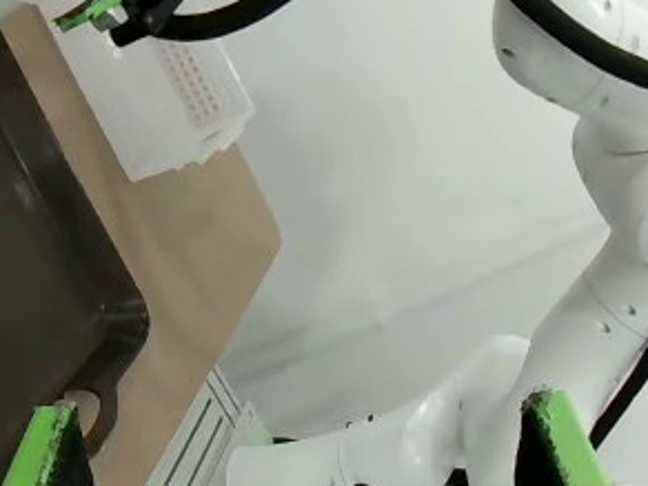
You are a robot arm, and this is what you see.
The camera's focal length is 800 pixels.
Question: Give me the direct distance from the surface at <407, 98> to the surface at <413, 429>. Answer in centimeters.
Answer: 77.3 centimeters

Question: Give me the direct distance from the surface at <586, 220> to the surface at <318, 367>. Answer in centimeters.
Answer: 70.6 centimeters

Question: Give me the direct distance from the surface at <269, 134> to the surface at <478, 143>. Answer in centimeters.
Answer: 42.2 centimeters

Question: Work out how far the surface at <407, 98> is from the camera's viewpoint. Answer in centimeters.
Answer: 155.7 centimeters

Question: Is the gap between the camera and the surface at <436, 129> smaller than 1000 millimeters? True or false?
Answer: false

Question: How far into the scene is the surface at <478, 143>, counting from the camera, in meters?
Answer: 1.589 meters

